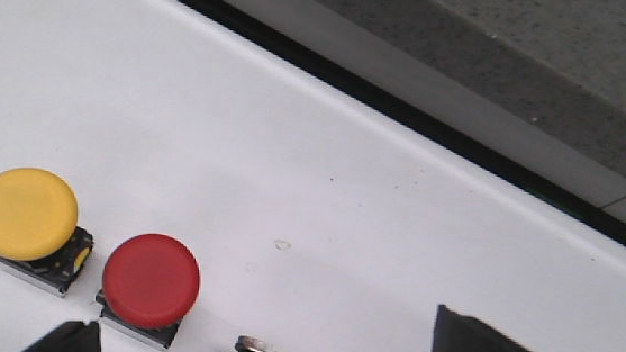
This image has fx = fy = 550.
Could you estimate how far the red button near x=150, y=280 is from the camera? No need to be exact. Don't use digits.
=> two hundred twenty-two millimetres
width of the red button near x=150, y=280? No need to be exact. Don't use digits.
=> thirty-eight millimetres
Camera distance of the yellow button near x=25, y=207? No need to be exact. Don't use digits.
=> two hundred twenty-one millimetres
